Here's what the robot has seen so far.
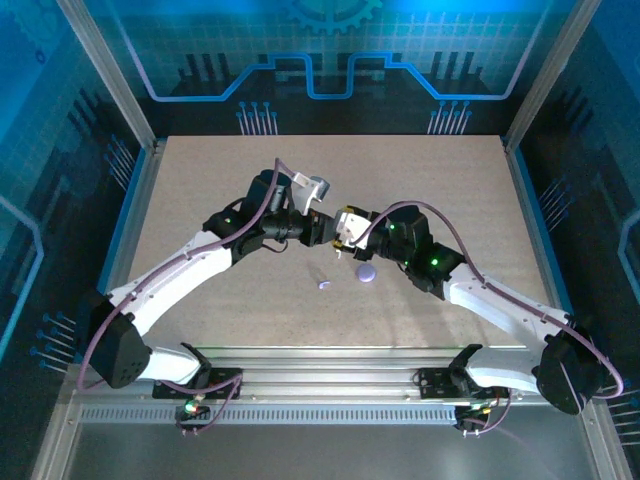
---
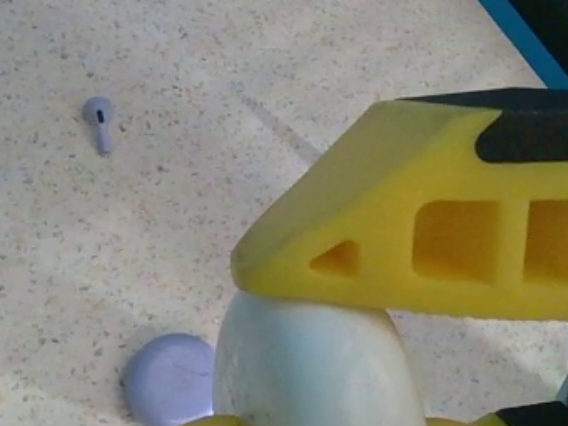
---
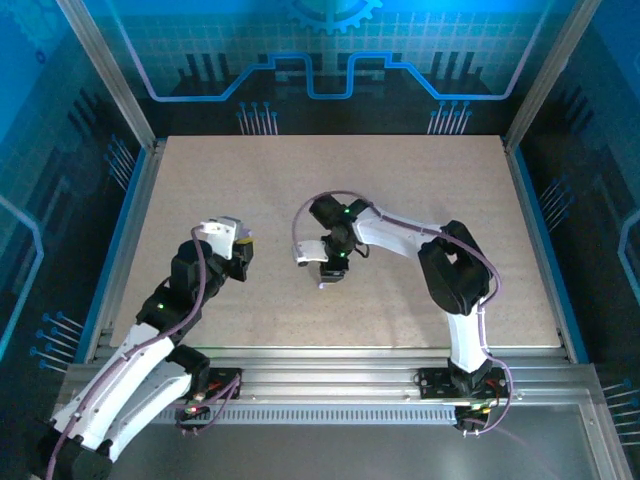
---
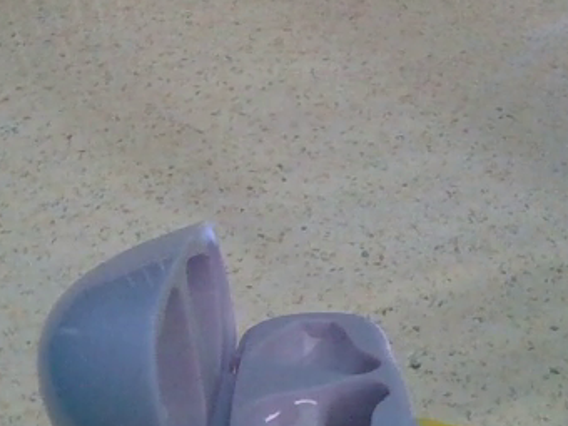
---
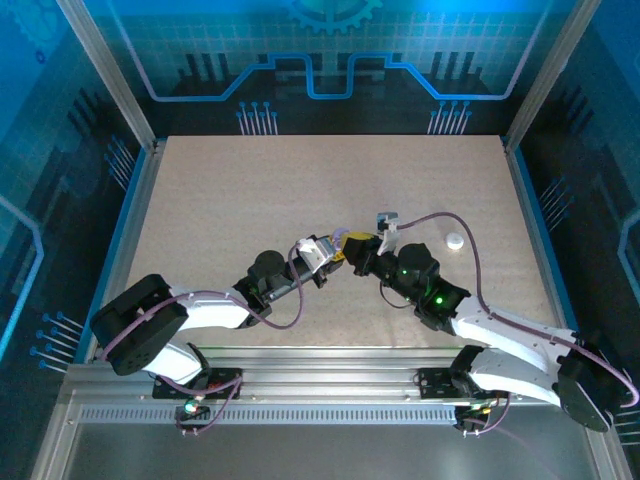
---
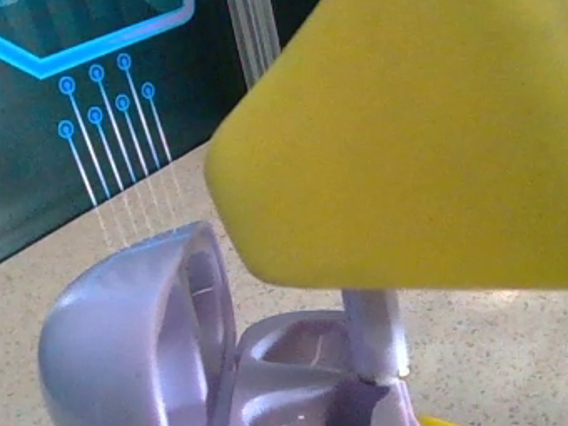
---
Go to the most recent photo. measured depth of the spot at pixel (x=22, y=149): 624 millimetres
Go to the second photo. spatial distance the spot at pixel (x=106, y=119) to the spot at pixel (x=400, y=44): 269 millimetres
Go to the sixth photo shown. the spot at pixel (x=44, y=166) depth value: 644 millimetres
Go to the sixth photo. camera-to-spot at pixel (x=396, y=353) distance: 74 millimetres
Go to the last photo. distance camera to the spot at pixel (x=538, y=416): 326 millimetres
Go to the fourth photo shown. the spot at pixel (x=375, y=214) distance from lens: 394 millimetres
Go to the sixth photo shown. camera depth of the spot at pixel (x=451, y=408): 344 millimetres
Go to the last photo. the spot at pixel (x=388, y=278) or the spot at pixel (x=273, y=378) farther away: the spot at pixel (x=273, y=378)
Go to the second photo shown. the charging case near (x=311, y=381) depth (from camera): 77 millimetres
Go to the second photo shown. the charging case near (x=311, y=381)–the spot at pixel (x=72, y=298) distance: 273 millimetres
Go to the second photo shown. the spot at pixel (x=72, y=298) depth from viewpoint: 327 millimetres
